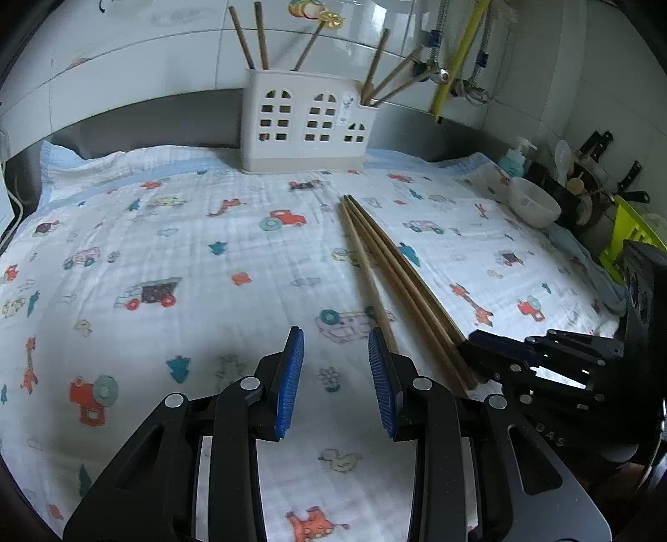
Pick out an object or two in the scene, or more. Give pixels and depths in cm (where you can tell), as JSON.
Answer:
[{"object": "holder", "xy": [304, 125], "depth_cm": 29.5}, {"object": "white bowl", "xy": [534, 204], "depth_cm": 35.1}, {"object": "soap bottle", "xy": [515, 161], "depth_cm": 43.4}, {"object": "green rack", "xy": [630, 234]}, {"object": "pan", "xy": [593, 185]}]

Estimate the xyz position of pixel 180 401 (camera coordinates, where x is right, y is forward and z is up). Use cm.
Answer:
(-4.9, 6.2, -4.2)

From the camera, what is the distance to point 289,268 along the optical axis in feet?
0.65

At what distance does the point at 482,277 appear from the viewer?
0.24 m

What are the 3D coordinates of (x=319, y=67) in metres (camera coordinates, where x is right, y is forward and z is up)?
(-0.027, 0.337, 0.344)

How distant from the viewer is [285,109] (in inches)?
10.52

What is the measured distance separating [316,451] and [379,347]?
0.07 meters

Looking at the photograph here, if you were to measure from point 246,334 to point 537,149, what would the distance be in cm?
65.3

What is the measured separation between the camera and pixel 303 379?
0.14 m

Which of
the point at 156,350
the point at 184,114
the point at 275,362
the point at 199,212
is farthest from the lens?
the point at 184,114

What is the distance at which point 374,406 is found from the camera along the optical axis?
0.424 feet

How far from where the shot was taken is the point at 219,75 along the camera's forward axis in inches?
11.18

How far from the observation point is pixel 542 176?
426 millimetres

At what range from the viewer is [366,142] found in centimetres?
36.2

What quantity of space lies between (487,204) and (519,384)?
376 mm

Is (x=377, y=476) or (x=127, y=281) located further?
(x=127, y=281)

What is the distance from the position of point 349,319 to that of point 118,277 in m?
0.19

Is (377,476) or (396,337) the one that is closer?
(377,476)
